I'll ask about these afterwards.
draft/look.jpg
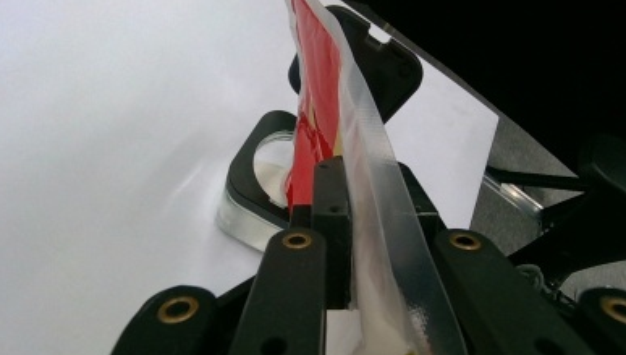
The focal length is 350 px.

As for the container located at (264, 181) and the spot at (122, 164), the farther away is the spot at (122, 164).
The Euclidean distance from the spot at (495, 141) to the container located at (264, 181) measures 151 cm.
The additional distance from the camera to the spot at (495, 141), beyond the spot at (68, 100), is 120 cm.
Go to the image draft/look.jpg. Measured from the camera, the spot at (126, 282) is 24 cm away.
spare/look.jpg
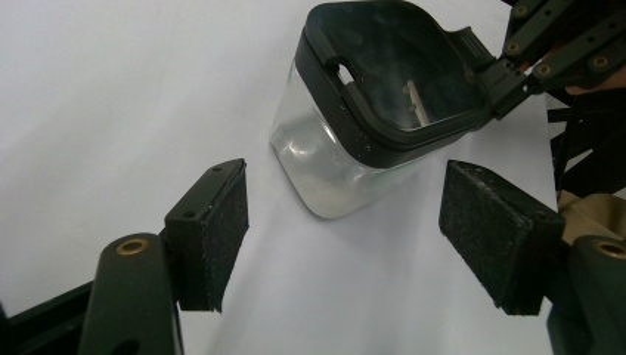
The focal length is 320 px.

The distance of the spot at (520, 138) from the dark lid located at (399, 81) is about 20 cm.
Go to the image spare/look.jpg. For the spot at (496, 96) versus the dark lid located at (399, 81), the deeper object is the spot at (496, 96).
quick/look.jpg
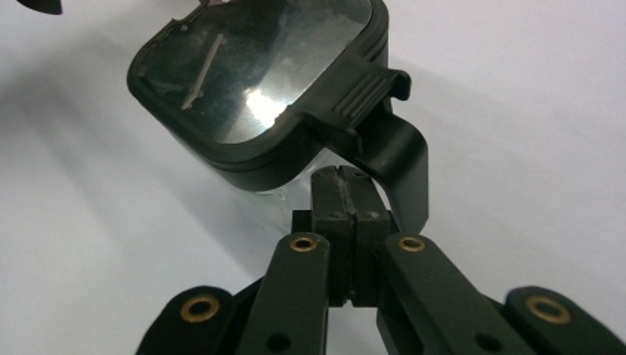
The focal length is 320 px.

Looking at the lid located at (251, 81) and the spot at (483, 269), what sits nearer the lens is the lid located at (251, 81).
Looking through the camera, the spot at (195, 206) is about 19 cm away.
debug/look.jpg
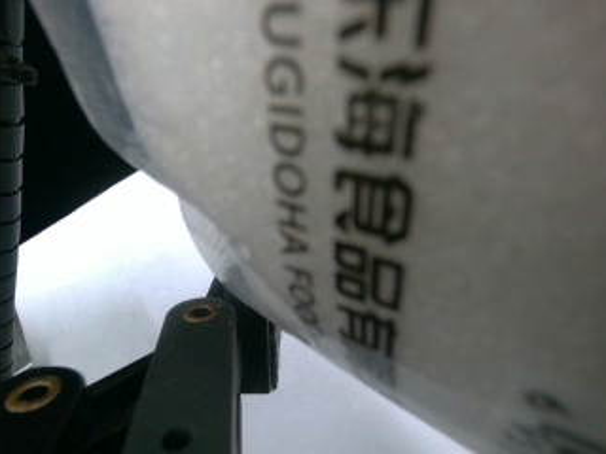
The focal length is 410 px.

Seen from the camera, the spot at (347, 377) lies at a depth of 19 cm.
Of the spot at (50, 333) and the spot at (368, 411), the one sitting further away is the spot at (50, 333).
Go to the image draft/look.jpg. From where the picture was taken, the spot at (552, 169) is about 152 cm away.
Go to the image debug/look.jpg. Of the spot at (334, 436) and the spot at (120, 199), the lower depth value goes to the spot at (334, 436).
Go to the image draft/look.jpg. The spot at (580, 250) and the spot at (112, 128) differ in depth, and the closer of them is the spot at (112, 128).
